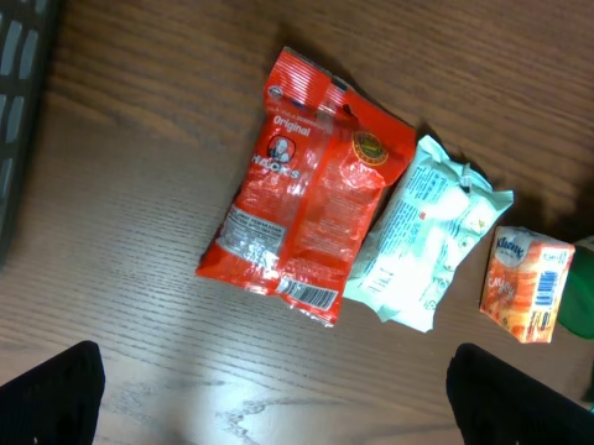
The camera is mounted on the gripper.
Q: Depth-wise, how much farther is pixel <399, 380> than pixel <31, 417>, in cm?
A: 28.2 cm
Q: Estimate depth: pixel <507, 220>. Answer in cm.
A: 32.8 cm
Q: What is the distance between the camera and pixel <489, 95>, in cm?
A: 30.3 cm
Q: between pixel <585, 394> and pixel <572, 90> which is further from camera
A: pixel <585, 394>
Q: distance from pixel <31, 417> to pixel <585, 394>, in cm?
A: 45.0 cm
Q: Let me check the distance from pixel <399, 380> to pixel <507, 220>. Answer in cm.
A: 16.0 cm
